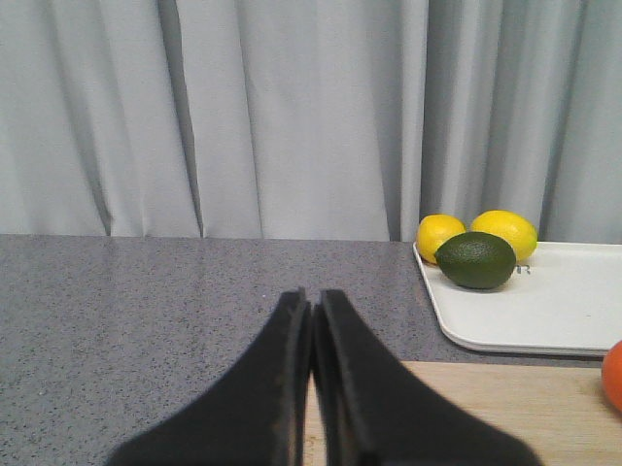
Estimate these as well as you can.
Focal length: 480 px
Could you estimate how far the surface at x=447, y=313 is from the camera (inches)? Depth: 19.7in.
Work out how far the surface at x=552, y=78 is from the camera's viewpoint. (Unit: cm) 63.8cm or so.
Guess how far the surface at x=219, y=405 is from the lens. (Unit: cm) It's about 6.9cm away.
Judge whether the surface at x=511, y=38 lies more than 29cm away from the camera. yep
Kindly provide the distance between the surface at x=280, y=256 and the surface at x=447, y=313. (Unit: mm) I'd say 239mm.
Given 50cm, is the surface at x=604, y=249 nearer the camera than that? nope
